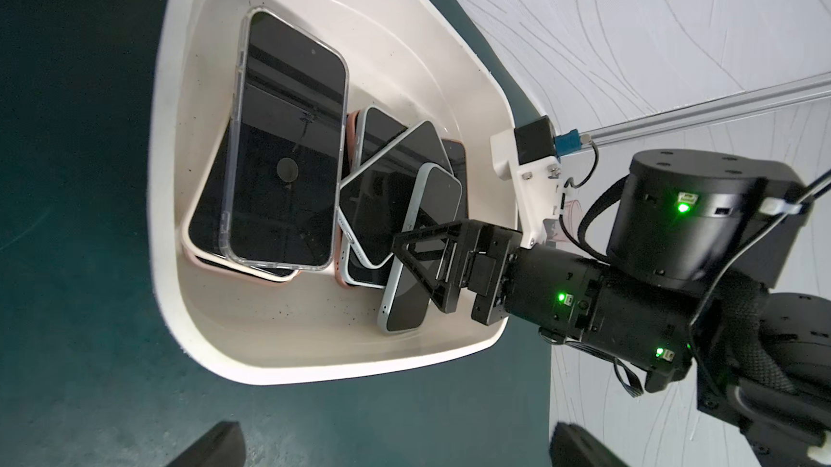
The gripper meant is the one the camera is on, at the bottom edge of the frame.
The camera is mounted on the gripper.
Is the gripper more to the left than the phone at <277, 230> is? (Y/N)
=> N.
Moving forward 0.2 m along where it's aimed, does the hand stay short of the phone at <277, 230>? (Y/N)
=> N.
Relative to the claw's center line in the wrist camera, how far up or down is the phone at <277, 230>? Report lengths in meters. Reply in plain English.
=> In tool coordinates, the vertical delta from the gripper's pointing axis to the phone at <277, 230> is 0.008 m up.
